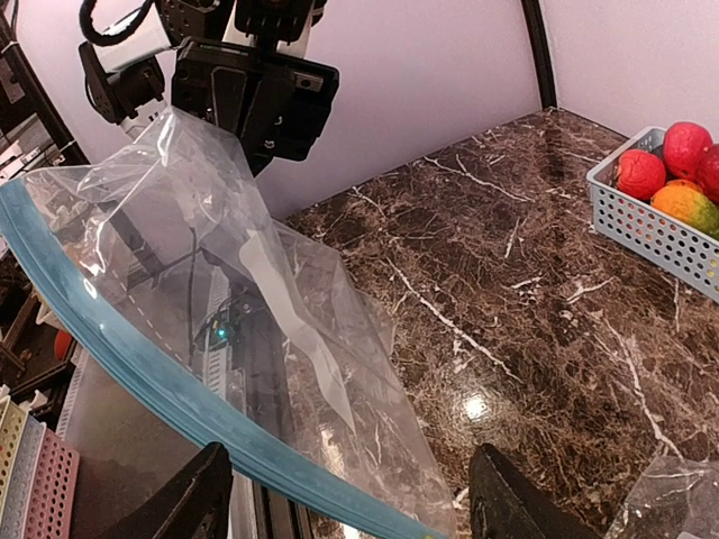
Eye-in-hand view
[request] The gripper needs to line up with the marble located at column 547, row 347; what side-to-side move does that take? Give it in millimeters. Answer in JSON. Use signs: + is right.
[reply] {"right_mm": 207}
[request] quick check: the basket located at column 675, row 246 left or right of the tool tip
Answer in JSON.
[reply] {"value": "right"}
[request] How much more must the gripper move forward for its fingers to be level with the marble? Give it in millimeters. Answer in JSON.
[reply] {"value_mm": 230}
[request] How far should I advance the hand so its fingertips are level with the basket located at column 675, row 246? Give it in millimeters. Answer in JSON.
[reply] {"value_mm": 239}
